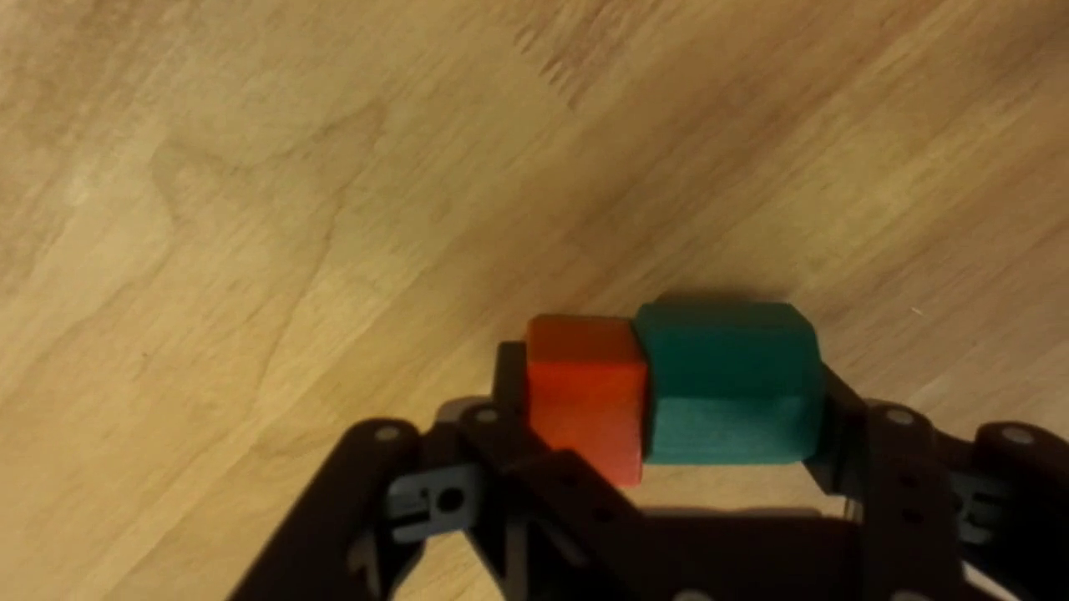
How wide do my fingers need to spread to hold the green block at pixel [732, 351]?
0.038 m
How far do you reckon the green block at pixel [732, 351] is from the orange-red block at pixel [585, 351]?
0.034 m
